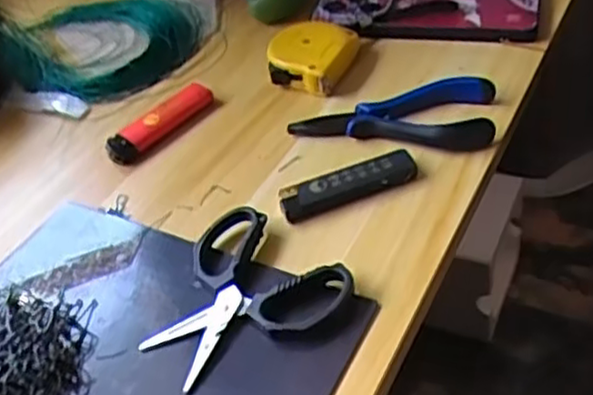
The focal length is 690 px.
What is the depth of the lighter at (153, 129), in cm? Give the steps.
Edges: (110, 158), (210, 89)
True size parallel to the image plane ≈ 7.8 cm
Size in pixels = √((210 - 110)² + (158 - 89)²) = 121 px
Depth = focal length × true size / size in pixels = 690 × 7.8 / 121 = 44.5 cm
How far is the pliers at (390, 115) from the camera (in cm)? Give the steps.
Edges: (287, 126), (495, 126)
True size parallel to the image plane ≈ 12.8 cm
Size in pixels = 495 - 287 = 208 px
Depth = focal length × true size / size in pixels = 690 × 12.8 / 208 = 42.5 cm
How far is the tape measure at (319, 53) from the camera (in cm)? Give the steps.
Edges: (266, 52), (358, 52)
True size parallel to the image plane ≈ 6.3 cm
Size in pixels = 358 - 266 = 92 px
Depth = focal length × true size / size in pixels = 690 × 6.3 / 92 = 47.2 cm
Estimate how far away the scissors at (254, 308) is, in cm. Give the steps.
Edges: (267, 215), (140, 351)
True size parallel to the image plane ≈ 9.0 cm
Size in pixels = √((267 - 140)² + (351 - 215)²) = 186 px
Depth = focal length × true size / size in pixels = 690 × 9.0 / 186 = 33.4 cm
